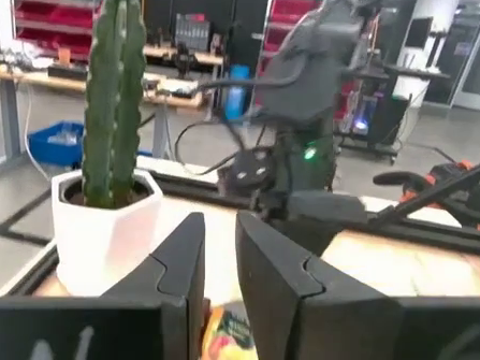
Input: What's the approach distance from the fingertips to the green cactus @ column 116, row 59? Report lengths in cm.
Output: Approximately 27.0 cm.
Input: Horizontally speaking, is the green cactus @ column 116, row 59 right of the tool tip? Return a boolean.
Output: False
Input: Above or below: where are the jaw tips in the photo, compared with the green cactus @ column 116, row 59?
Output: Below.
